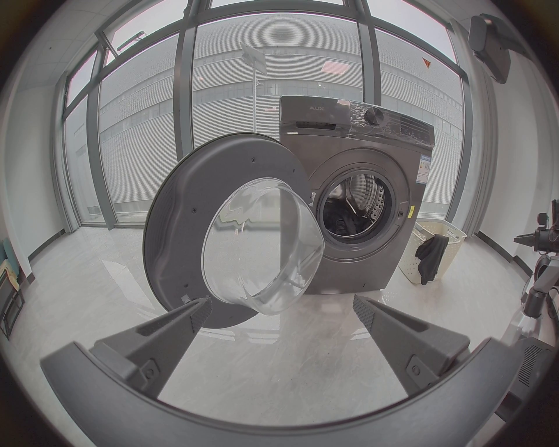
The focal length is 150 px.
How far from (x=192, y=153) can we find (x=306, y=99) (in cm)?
38.0

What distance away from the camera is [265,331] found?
1.822ft

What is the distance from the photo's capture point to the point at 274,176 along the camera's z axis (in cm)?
30.0

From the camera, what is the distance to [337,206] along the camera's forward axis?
0.778 meters

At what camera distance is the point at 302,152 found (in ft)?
1.440

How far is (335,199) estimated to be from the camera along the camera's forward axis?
777 mm

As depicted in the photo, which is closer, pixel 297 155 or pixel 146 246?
pixel 146 246

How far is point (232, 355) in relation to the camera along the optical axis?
451 millimetres

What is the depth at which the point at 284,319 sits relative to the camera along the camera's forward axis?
0.604 meters

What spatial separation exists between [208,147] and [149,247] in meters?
0.161

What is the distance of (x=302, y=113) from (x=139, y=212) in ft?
6.076

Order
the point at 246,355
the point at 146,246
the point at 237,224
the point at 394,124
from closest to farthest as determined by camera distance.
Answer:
the point at 146,246, the point at 237,224, the point at 394,124, the point at 246,355

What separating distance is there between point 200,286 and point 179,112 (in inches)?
50.70

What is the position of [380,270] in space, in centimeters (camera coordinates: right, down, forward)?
(49.4, 23.4, 63.2)

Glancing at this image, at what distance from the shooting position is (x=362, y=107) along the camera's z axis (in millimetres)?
359

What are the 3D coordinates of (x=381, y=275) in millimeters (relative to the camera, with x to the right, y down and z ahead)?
(519, 267, 647)

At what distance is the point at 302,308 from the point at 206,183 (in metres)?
0.692

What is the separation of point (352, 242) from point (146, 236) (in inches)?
25.73

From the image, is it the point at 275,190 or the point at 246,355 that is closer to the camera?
the point at 275,190

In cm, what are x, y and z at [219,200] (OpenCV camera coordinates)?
(-9.0, -3.4, 21.6)

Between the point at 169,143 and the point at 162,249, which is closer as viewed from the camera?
the point at 162,249

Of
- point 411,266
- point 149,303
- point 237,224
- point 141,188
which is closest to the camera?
point 237,224

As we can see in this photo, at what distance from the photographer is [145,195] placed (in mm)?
1203
